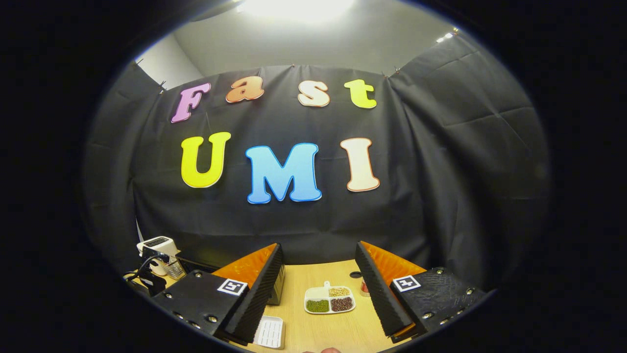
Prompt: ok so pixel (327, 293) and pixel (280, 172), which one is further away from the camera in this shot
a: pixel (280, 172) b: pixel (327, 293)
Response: a

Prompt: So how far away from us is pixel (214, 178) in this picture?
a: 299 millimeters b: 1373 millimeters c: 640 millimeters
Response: c

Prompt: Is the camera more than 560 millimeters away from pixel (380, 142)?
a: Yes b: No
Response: a

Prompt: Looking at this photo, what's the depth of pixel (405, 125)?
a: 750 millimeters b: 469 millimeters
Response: a

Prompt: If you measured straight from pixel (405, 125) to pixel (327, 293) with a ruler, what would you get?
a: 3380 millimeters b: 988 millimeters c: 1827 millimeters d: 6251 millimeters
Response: b

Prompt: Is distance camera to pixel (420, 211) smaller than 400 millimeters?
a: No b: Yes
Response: a

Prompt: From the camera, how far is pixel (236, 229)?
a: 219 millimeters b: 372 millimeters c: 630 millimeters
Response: c

